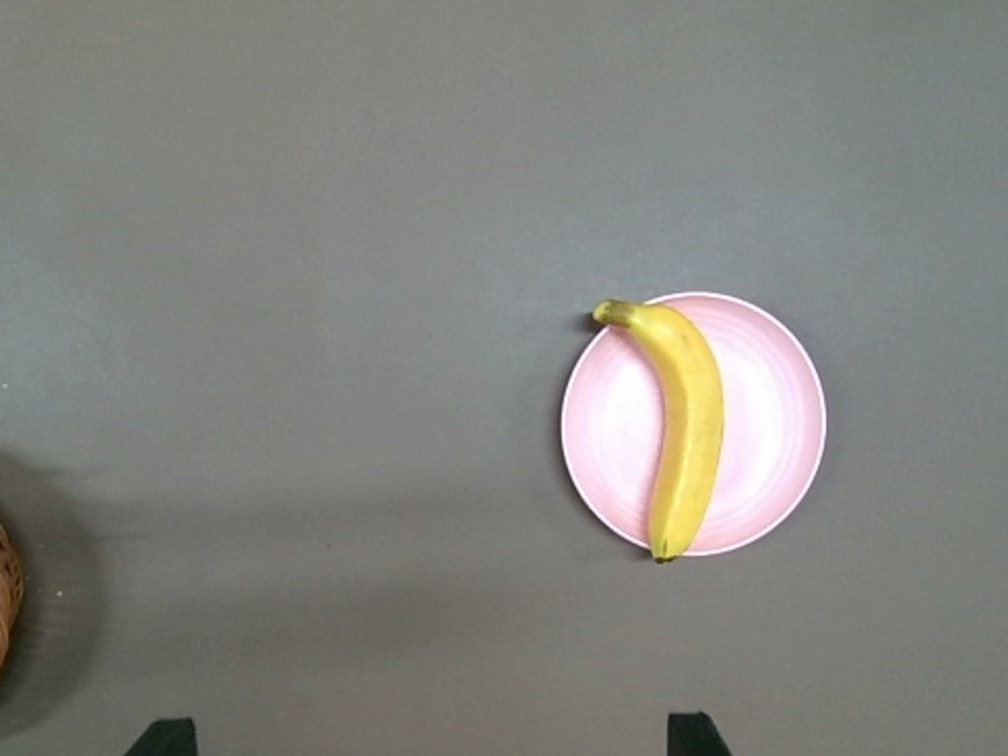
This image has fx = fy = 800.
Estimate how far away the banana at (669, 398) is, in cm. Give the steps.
Physical size ≈ 16.7 cm
Edge pixels: (646, 303), (701, 526)
Size in pixels = √((701 - 646)² + (526 - 303)²) = 230 px
Distance from the camera = focal length · physical size / size in pixels = 800 · 16.7 / 230 = 58.1 cm
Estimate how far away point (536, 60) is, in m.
0.60
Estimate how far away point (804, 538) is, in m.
0.62
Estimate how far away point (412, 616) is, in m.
0.63
